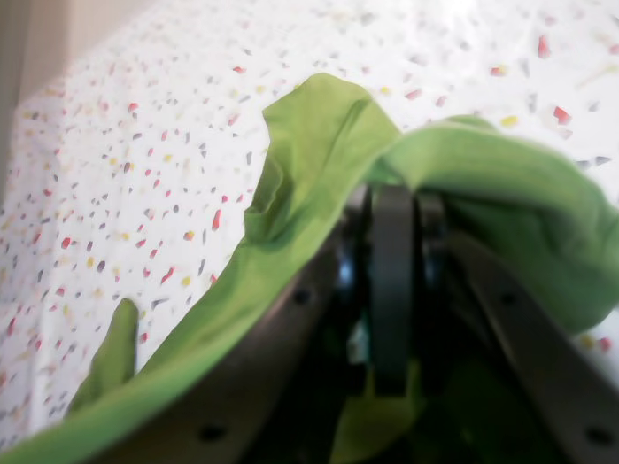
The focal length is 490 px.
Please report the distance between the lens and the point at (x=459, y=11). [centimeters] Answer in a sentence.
The point at (x=459, y=11) has a depth from the camera of 37.4 centimeters.
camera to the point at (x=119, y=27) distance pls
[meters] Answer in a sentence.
The point at (x=119, y=27) is at a depth of 0.710 meters.
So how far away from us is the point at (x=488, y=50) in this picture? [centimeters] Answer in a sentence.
The point at (x=488, y=50) appears at a camera distance of 34.5 centimeters.
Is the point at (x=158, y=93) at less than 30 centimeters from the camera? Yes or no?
no
